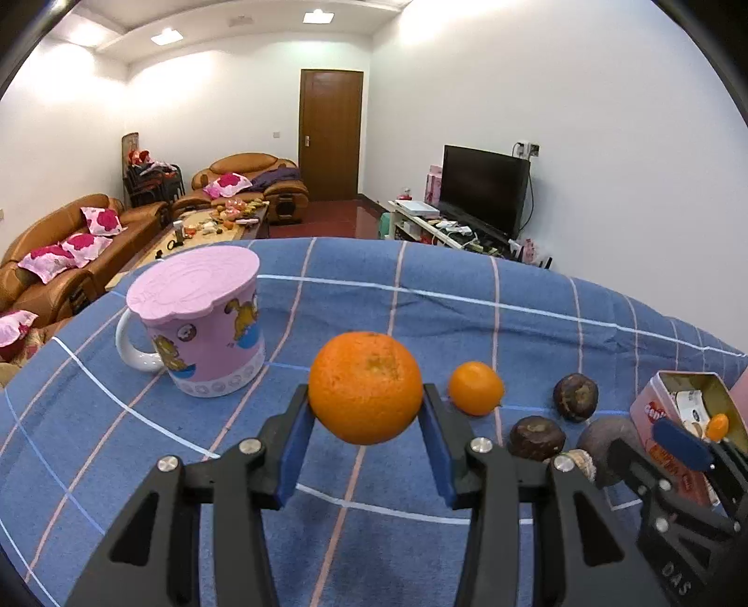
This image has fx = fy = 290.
If the image were rotated 180 degrees, which side of the large orange @ [364, 378] would the pink cartoon mug be on, left or right? Format: JSON
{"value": "right"}
Suppose the picture is reflected across a vertical line. Would the pink cartoon mug then sit to the right or left of the large orange @ [364, 378]? Format: JSON
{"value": "right"}
Does the large orange @ [364, 378] fail to be farther from the camera than the pink cartoon mug? Format: JSON
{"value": "yes"}
